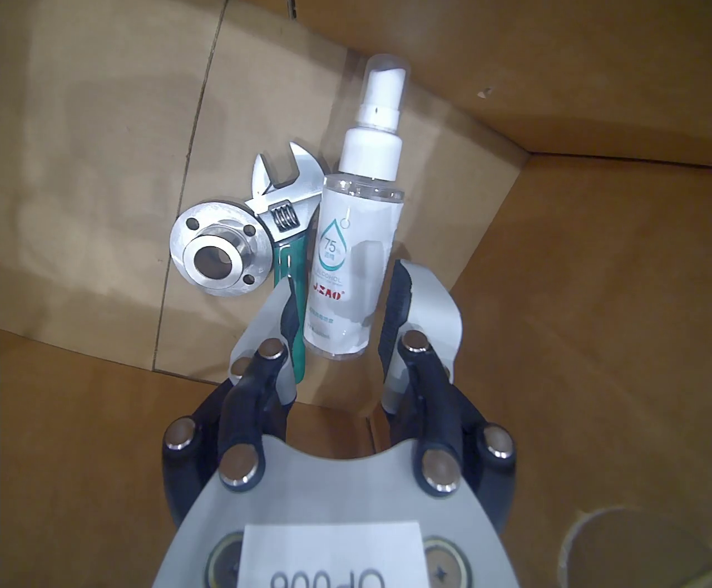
A grasp on the spray bottle at x=351, y=245 requires a jaw opening of about 37 mm.
The Euclidean distance from the box at x=584, y=250 to the wrench at x=281, y=215 measures 146 mm.
Comparing the box at x=584, y=250 with the wrench at x=281, y=215, the nearer to the camera is the box.
Tip to tip, the spray bottle at x=351, y=245 measures about 145 mm.
